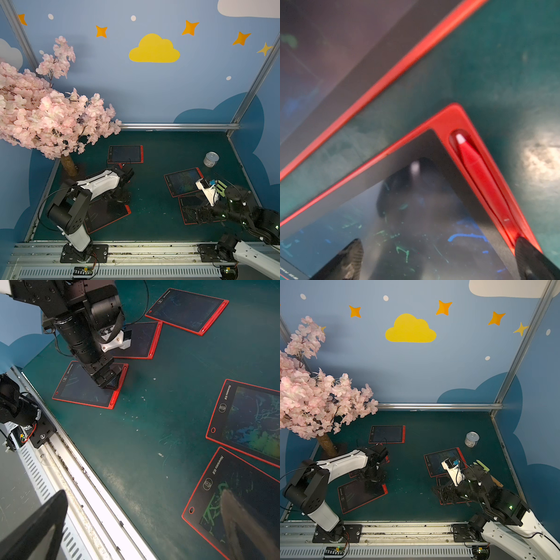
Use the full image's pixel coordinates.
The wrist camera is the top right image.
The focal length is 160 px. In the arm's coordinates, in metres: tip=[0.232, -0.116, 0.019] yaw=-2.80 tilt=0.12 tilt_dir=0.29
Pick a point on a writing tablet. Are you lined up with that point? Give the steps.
Writing tablet: pixel (352, 218)
Where the gripper would land: (440, 233)
Gap right in the picture: about -0.059 m
Gap up in the picture: about 0.003 m
Picture right, in the arm's axes = (cos(yaw), sin(yaw)) = (cos(-2.80), sin(-2.80)) = (-0.942, -0.335)
Picture up, in the arm's axes = (-sin(yaw), cos(yaw)) = (0.335, -0.942)
Move = gap right * picture right + gap up * picture up = -0.059 * (-0.942, -0.335) + 0.003 * (0.335, -0.942) = (0.057, 0.017) m
Goal = tip + move = (0.232, -0.116) + (0.057, 0.017) = (0.289, -0.099) m
Distance to move = sqrt(0.057^2 + 0.017^2) = 0.059 m
Lined up (within 0.02 m)? 0.059 >= 0.02, so no
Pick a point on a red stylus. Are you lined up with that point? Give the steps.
Red stylus: pixel (482, 179)
Where the gripper would land: (440, 233)
Gap right in the picture: about 0.022 m
Gap up in the picture: about 0.041 m
Picture right, in the arm's axes = (cos(yaw), sin(yaw)) = (cos(-2.80), sin(-2.80)) = (-0.942, -0.335)
Picture up, in the arm's axes = (-sin(yaw), cos(yaw)) = (0.335, -0.942)
Move = gap right * picture right + gap up * picture up = 0.022 * (-0.942, -0.335) + 0.041 * (0.335, -0.942) = (-0.007, -0.046) m
Goal = tip + move = (0.232, -0.116) + (-0.007, -0.046) = (0.225, -0.162) m
Distance to move = sqrt((-0.007)^2 + (-0.046)^2) = 0.047 m
Lined up (within 0.02 m)? 0.047 >= 0.02, so no
